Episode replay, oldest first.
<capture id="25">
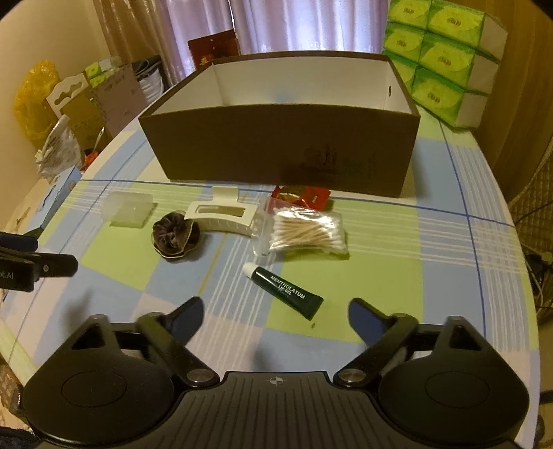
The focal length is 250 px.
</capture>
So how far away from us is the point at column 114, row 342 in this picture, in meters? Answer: 0.06
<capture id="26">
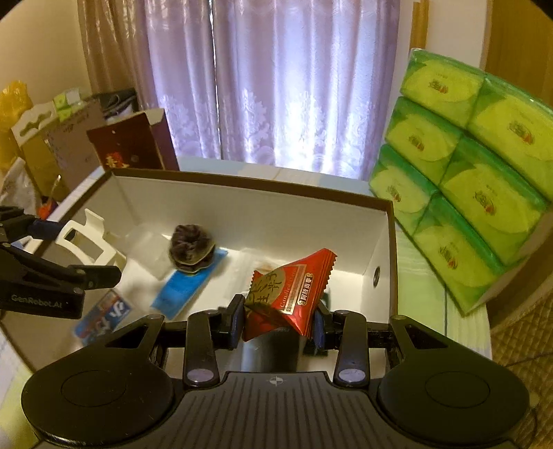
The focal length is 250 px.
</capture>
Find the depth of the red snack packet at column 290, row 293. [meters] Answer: 0.11
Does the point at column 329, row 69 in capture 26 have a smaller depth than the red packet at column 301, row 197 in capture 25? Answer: No
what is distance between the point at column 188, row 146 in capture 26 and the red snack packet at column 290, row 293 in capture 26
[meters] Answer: 1.46
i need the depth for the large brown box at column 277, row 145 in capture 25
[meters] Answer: 0.27
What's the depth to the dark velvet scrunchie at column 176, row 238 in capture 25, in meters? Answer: 0.25
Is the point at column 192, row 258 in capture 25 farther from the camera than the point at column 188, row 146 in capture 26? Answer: No
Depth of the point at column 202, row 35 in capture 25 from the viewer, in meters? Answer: 1.10
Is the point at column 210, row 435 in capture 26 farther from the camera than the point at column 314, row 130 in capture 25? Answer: No
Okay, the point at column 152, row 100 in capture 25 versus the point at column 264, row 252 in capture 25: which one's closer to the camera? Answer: point at column 264, row 252 in capture 25
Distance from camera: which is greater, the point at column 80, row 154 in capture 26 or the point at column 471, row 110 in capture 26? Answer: point at column 80, row 154 in capture 26
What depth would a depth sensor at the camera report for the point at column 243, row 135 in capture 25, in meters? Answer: 0.27
